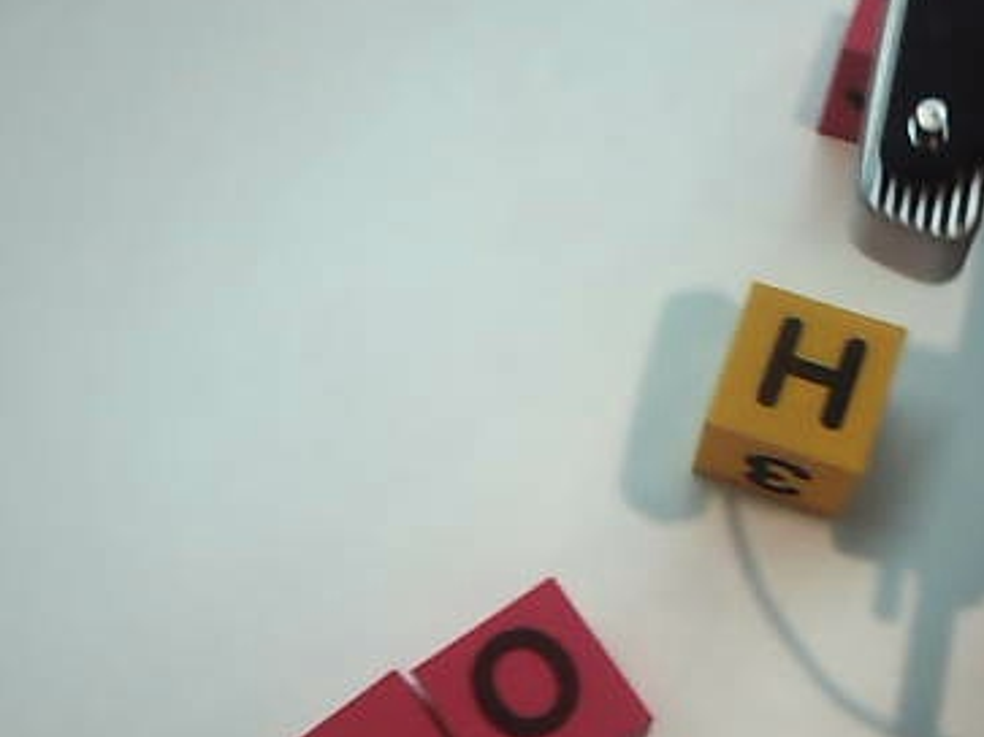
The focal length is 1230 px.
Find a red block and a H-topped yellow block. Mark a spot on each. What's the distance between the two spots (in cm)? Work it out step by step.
Red block: pixel (527, 689), depth ≈ 35.2 cm
H-topped yellow block: pixel (803, 391), depth ≈ 38.2 cm
Gap across the image ≈ 12.2 cm
Depth gap = 38.2 − 35.2 = 3.0 cm
Straight-line distance = √(gap across the image² + depth gap²) = √(12.2² + 3.0²) = 12.6 cm
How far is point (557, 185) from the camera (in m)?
0.464
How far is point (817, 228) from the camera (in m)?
0.452
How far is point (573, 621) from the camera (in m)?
0.359
